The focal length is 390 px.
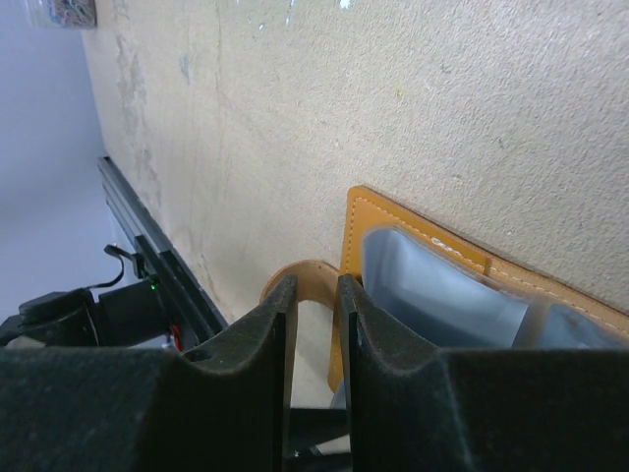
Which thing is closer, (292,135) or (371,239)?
(371,239)

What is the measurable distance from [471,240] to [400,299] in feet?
0.104

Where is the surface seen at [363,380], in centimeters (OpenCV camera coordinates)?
(0.8, 2.7, 7.5)

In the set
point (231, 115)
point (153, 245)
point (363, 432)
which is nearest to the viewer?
point (363, 432)

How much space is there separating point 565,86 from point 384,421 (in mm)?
75

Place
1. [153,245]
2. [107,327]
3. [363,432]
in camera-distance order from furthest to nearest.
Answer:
[153,245] > [107,327] > [363,432]

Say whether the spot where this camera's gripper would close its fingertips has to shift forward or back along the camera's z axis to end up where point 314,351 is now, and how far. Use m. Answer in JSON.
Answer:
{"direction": "forward", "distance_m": 0.054}

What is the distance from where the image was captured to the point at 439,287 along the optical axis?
112 millimetres

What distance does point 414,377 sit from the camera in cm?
4.2

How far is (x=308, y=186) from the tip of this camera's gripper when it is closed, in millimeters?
42

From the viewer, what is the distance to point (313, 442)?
140 millimetres

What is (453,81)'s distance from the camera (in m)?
0.099

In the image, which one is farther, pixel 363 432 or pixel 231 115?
pixel 231 115

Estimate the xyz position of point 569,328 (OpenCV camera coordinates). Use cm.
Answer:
(5.8, 2.0, 8.8)

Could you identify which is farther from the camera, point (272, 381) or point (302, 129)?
point (302, 129)

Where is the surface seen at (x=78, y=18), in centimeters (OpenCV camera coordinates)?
(-23.8, -21.8, 37.3)

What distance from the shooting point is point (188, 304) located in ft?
1.200

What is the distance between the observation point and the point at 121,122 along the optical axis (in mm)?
416

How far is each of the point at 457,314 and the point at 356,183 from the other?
5.7 centimetres

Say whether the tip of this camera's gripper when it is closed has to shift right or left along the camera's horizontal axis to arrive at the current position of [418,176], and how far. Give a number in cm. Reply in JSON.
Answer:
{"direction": "right", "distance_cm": 3.0}

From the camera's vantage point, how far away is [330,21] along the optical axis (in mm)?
128

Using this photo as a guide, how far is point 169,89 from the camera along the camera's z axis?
268 millimetres

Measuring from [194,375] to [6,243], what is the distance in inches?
27.09

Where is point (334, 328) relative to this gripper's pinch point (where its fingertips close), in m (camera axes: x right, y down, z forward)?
(0.007, 0.024, 0.027)

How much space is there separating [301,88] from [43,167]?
1.791 feet

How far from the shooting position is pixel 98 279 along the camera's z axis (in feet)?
2.254
